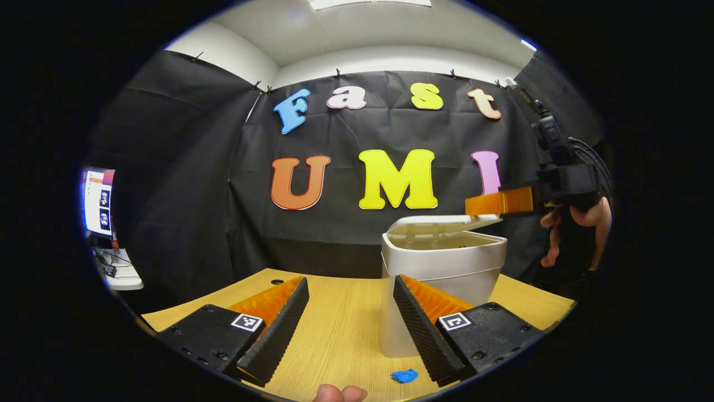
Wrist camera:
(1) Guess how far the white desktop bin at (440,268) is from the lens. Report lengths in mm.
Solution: 188
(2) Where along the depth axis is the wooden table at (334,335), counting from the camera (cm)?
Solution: 29.9
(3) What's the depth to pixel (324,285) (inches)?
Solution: 23.8
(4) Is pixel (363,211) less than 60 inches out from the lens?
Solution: Yes
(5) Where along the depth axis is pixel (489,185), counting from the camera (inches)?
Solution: 25.6
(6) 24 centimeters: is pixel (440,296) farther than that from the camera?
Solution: No
